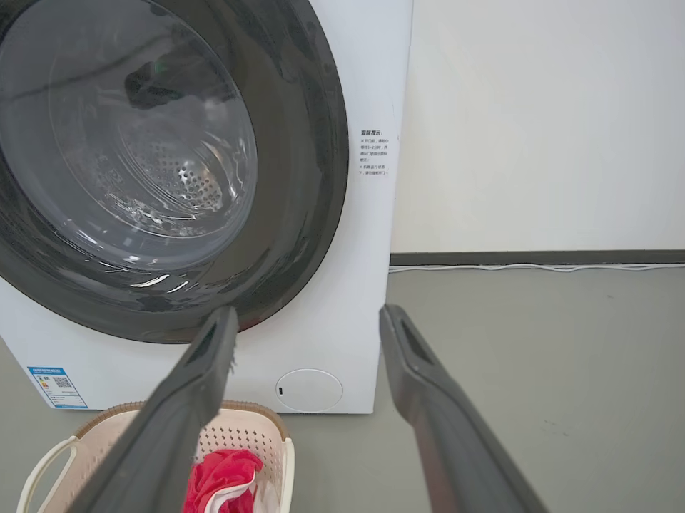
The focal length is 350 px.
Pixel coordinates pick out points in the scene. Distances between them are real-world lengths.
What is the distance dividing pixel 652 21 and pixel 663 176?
36.9cm

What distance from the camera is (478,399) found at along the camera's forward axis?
0.68m

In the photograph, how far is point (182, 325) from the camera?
448 millimetres

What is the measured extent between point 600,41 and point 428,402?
947 mm

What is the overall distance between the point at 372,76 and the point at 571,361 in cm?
71.8

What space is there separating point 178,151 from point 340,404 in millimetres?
461

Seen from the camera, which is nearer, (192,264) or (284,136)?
(284,136)

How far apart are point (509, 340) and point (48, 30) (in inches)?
36.41

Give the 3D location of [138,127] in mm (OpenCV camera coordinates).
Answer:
(-236, -150, 383)

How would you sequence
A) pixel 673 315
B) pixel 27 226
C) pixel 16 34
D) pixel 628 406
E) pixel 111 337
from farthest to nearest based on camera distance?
pixel 673 315
pixel 628 406
pixel 111 337
pixel 27 226
pixel 16 34

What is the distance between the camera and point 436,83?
76.4 cm

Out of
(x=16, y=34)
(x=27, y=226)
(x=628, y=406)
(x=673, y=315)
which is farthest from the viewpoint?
(x=673, y=315)

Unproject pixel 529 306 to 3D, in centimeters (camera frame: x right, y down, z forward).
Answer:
(45.7, 12.3, 91.6)

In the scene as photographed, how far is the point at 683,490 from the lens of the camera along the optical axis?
1.772ft

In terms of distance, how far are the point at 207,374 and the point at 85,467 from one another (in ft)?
1.73

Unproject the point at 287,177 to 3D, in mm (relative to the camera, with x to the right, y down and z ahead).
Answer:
(-56, -80, 354)

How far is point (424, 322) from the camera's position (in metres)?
0.86

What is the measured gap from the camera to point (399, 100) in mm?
364

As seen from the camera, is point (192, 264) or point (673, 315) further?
point (673, 315)

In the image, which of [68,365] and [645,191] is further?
[645,191]

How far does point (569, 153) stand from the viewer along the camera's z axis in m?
0.87

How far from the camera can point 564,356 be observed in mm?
774

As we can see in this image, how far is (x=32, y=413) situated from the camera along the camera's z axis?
0.60 m
